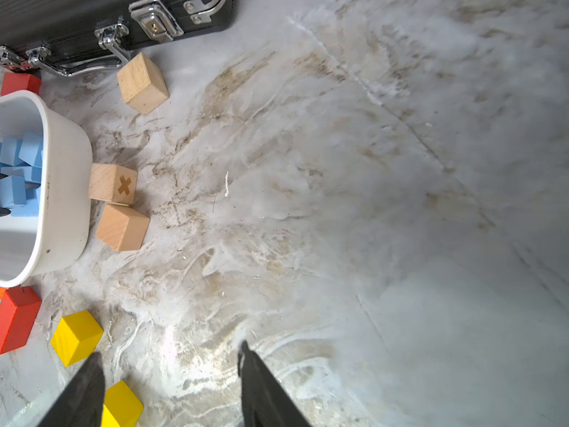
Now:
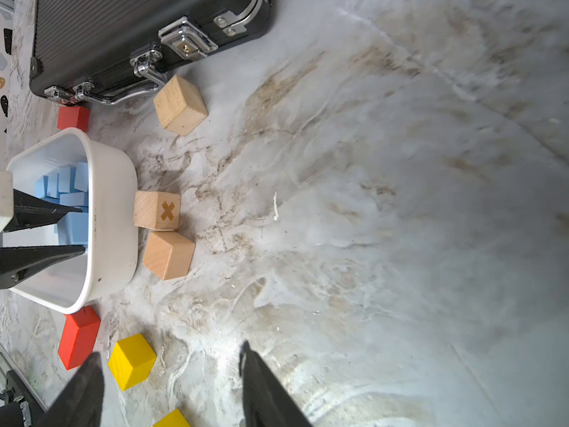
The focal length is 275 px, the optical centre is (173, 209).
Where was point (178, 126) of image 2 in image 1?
[140, 103]
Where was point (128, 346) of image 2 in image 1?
[74, 322]
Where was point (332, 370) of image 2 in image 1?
[267, 325]
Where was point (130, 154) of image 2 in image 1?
[86, 129]
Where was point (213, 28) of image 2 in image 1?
[181, 12]
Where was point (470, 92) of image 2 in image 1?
[378, 98]
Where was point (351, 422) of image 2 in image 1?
[279, 367]
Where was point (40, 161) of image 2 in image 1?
out of view
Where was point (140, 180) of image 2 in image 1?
[95, 155]
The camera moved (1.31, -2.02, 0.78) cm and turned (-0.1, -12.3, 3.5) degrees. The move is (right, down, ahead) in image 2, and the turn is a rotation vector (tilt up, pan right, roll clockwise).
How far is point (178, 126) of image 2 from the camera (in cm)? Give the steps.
Same point in image 1: (140, 103)
Lens distortion: small, but non-square pixels can throw off triangulation
Estimated depth ~ 23.0 cm
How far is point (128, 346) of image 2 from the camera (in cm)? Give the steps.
Same point in image 1: (74, 322)
Lens distortion: small, but non-square pixels can throw off triangulation
Estimated depth ~ 25.9 cm
